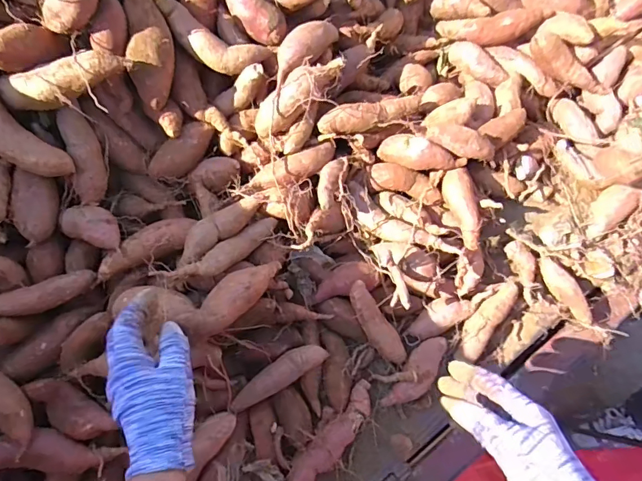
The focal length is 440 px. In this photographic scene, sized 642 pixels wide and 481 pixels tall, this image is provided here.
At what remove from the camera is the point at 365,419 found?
0.532 m

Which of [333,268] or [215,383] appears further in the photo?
[333,268]

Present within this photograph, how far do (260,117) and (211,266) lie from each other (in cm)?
21.8

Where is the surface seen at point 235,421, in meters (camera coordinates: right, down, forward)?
(-0.102, 0.213, 0.517)

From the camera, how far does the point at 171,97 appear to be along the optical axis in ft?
1.860

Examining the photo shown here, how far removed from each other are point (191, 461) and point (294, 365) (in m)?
0.203

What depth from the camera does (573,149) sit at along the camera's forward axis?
26.63 inches

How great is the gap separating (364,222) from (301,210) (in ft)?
0.298

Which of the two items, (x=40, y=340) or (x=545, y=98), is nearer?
(x=40, y=340)

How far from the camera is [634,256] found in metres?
0.648

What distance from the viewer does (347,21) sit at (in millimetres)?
659

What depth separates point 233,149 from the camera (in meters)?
0.600

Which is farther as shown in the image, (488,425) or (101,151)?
(101,151)

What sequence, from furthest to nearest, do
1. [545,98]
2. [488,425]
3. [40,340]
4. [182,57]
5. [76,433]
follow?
[545,98] > [182,57] > [40,340] > [76,433] > [488,425]

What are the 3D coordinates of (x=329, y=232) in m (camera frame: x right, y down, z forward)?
(0.010, -0.010, 0.573)

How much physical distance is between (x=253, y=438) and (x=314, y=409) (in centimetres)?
8.1

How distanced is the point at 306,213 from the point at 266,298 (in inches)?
4.64

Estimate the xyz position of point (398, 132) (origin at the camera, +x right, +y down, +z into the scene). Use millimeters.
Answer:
(105, -149, 618)

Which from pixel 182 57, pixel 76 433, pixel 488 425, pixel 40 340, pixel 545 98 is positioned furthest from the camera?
pixel 545 98

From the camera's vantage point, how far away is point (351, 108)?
1.916ft

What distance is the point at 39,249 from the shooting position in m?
0.521

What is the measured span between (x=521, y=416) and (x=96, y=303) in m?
0.498

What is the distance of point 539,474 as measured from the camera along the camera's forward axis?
1.197 feet
